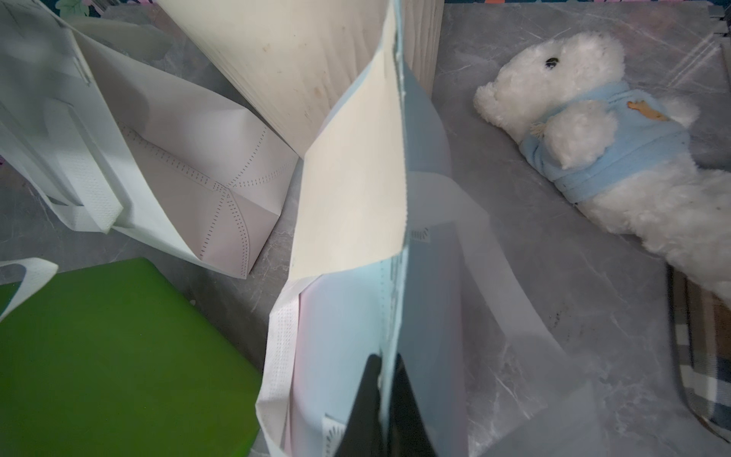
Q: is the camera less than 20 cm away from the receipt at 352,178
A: yes
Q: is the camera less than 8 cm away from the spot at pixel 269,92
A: no
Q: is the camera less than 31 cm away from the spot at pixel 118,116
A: yes
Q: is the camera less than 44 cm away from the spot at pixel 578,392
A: yes
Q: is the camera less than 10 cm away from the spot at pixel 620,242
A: no
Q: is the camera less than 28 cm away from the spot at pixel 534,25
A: no
